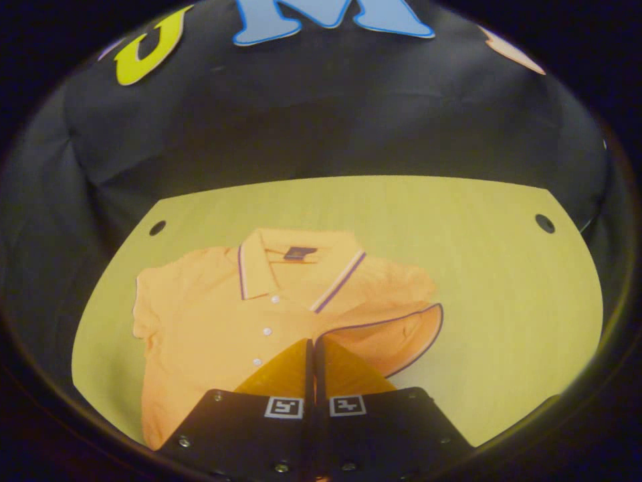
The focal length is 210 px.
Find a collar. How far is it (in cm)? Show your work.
Location: (325, 278)
Opposite edges: (238, 268), (353, 272)
Apparent size = √((353 - 238)² + (272 - 268)²) = 115 px
Physical size ≈ 15.4 cm
Depth = focal length · physical size / apparent size = 210 · 15.4 / 115 = 28.1 cm
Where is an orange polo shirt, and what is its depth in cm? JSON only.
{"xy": [233, 302], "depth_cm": 24.7}
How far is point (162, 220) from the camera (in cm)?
44.2
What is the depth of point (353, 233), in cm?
31.2
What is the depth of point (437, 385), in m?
0.135
